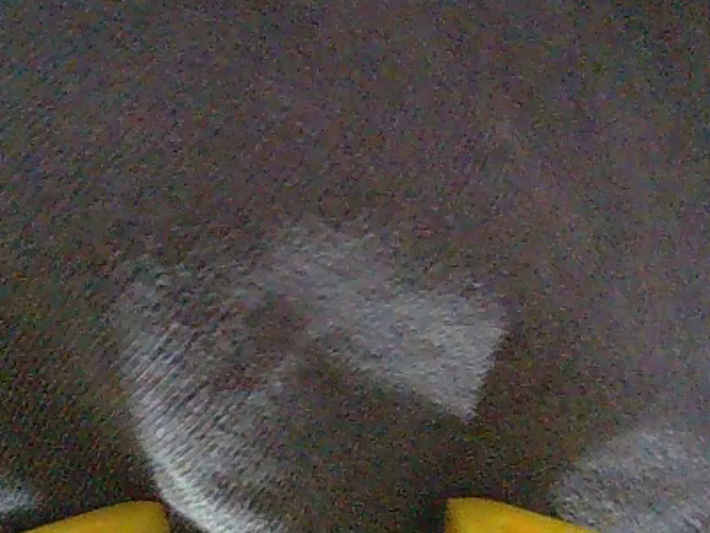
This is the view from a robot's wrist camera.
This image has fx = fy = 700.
1. Estimate the camera's range to the surface at (310, 303).
A) 0.04m
B) 0.08m
C) 0.02m
B) 0.08m
2. What is the distance between the camera and the surface at (316, 347)?
A) 0.38m
B) 0.08m
C) 0.18m
D) 0.81m
B) 0.08m
3. From where this photo was taken, how far away is the surface at (501, 411)?
A) 0.09m
B) 0.16m
A) 0.09m
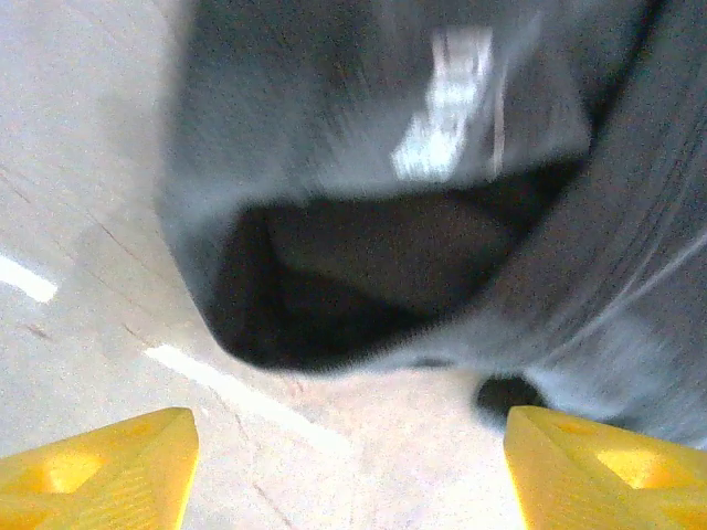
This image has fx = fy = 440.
4. Estimate the camera's range to the surface at (23, 147).
A) 0.10m
B) 0.07m
A) 0.10m
5. What is the distance between the camera and the surface at (675, 463)?
A) 0.07m
B) 0.12m
C) 0.23m
D) 0.04m
A) 0.07m
6. From where this photo was taken, how far away is the surface at (128, 172)?
A) 0.06m
B) 0.11m
B) 0.11m
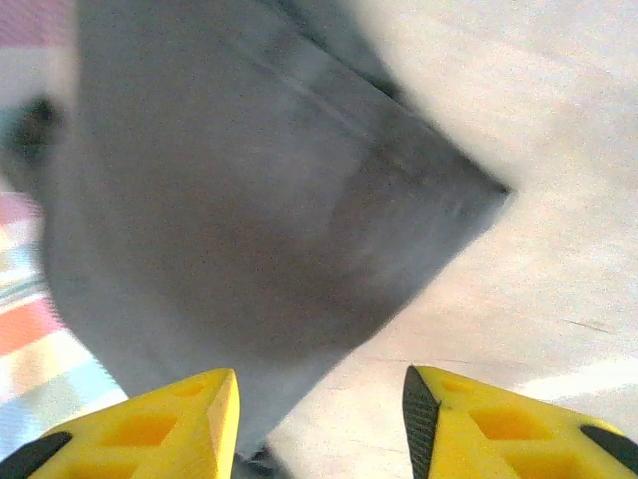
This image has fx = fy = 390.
7. Estimate the camera's range to the surface at (552, 364).
A) 0.09m
B) 0.04m
C) 0.19m
D) 0.02m
C) 0.19m
8. What is the distance between the camera and the surface at (395, 130)?
A) 0.11m
B) 0.35m
C) 0.20m
D) 0.63m
C) 0.20m
9. From where this photo was taken, how far away is the surface at (502, 122)?
A) 0.32m
B) 1.13m
C) 0.60m
D) 0.17m
D) 0.17m
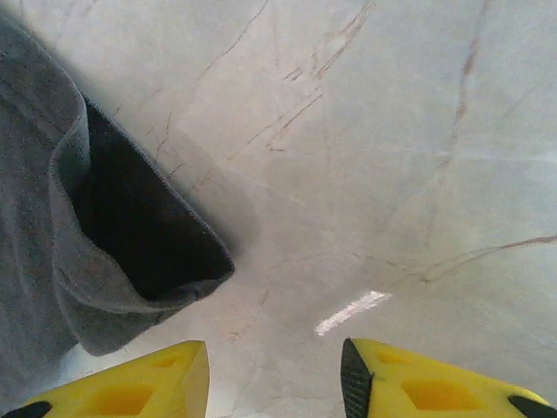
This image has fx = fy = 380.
10. Estimate the camera's range to the surface at (24, 186).
A) 0.18m
B) 0.09m
C) 0.12m
D) 0.06m
C) 0.12m
11. What is the distance between the camera and the surface at (99, 54)?
A) 0.10m
B) 0.07m
C) 0.05m
D) 0.14m
A) 0.10m
12. From where this photo was taken, how far away is the surface at (181, 9)?
A) 0.09m
B) 0.05m
A) 0.09m
